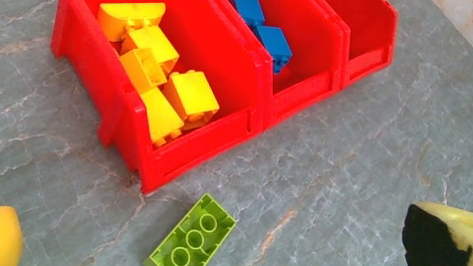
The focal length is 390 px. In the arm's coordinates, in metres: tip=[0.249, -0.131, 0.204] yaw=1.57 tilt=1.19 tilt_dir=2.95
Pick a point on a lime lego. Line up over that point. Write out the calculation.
Lime lego: at (190, 243)
Where the gripper would land: below the picture
Error right in the picture ≈ 0.066 m
Error up in the picture ≈ 0.054 m
Picture right, in the arm's axes = (cos(yaw), sin(yaw)) = (cos(1.57), sin(1.57)) = (0.001, 1.000)
Picture up, in the arm's axes = (-sin(yaw), cos(yaw)) = (-1.000, 0.001)
Move = error right * picture right + error up * picture up = 0.066 * (0.001, 1.000) + 0.054 * (-1.000, 0.001) = (-0.054, 0.066) m
New position = tip + move = (0.249, -0.131) + (-0.054, 0.066) = (0.195, -0.065) m
Distance to move = sqrt((-0.054)^2 + 0.066^2) = 0.085 m
Lined up already (within 0.02 m)? 0.085 >= 0.02, so no
